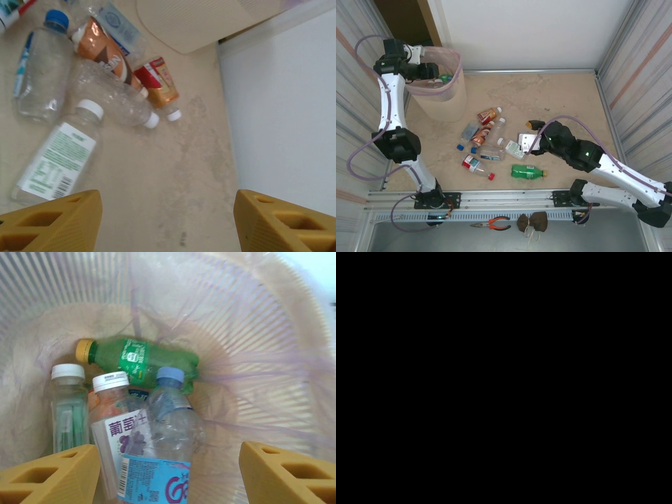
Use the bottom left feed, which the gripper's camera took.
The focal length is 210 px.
With respect to the fingers, the green bottle at (142, 359) is located on the left.
Along the tool axis, the green bottle at (142, 359) sits beyond the tool tip by 16.5 centimeters.
